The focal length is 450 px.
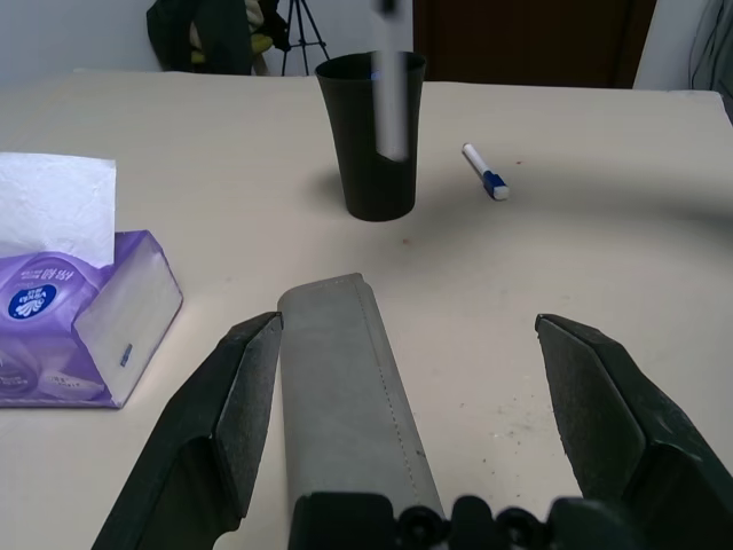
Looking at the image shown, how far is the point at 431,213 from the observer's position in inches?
14.69

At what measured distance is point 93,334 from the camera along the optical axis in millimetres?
224

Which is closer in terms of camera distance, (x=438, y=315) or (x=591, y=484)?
(x=591, y=484)

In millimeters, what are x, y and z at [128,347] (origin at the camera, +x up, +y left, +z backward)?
(-41, 134, -250)

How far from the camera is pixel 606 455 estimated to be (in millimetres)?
83

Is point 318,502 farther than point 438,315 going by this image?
No

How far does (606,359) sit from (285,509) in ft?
0.488

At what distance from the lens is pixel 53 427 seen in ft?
0.773

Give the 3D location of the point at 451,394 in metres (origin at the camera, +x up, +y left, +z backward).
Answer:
(-0.062, -0.044, -0.231)

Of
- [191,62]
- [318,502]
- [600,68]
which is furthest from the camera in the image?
[600,68]

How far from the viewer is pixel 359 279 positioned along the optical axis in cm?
26.8

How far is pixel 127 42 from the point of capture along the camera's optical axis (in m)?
1.559

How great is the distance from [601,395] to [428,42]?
214.0cm

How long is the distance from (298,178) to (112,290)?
0.800ft

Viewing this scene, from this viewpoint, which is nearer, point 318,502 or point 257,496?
point 318,502

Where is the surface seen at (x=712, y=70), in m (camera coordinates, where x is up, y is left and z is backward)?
(0.795, -1.345, -1.727)

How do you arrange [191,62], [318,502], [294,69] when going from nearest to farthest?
[318,502] → [191,62] → [294,69]

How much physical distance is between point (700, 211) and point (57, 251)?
17.11 inches

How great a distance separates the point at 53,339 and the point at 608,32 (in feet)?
6.956

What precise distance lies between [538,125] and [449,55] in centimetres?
165.7

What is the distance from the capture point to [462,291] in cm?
29.3

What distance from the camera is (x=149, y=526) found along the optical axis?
6.0 cm

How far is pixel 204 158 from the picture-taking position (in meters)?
0.509
